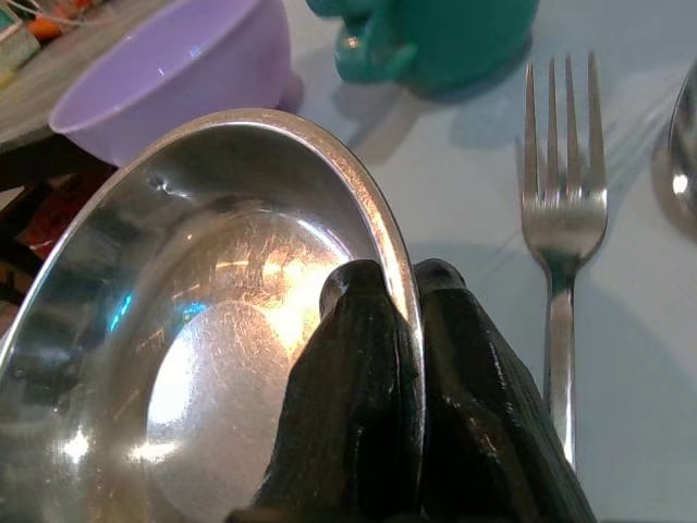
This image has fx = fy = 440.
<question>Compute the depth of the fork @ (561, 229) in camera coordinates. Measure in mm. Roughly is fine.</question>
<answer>125</answer>
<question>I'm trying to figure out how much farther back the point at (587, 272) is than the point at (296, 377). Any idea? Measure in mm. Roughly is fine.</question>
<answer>52</answer>
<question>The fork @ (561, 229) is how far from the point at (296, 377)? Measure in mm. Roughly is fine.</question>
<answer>94</answer>
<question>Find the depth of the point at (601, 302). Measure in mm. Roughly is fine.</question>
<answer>112</answer>
